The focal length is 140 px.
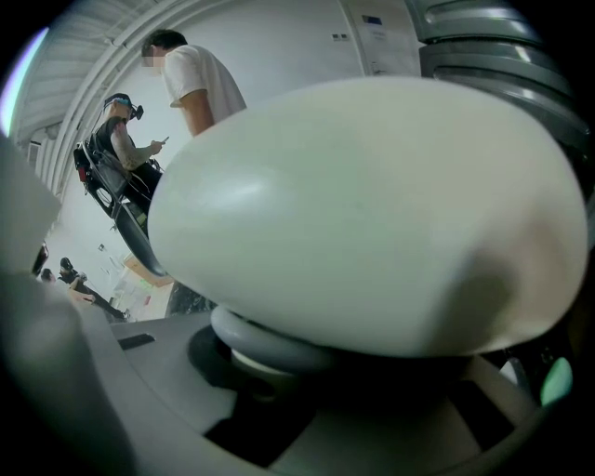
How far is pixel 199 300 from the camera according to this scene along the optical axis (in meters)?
0.158

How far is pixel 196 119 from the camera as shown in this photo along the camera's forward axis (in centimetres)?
42.0
